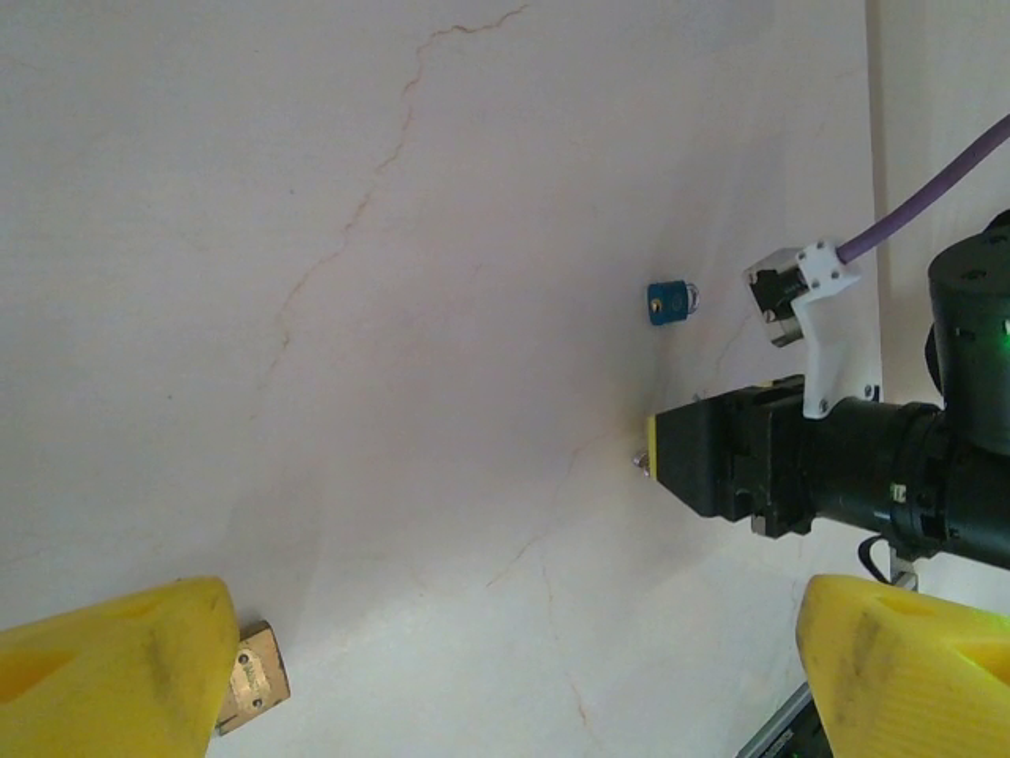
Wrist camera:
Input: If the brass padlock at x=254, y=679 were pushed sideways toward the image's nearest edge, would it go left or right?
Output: Left
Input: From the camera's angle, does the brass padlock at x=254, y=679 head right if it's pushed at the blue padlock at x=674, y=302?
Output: Yes
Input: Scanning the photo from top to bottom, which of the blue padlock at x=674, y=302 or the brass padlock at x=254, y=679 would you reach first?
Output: The blue padlock
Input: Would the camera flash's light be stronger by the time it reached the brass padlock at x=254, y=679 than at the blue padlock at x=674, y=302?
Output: Yes
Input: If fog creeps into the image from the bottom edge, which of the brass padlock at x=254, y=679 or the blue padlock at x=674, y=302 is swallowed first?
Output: The brass padlock
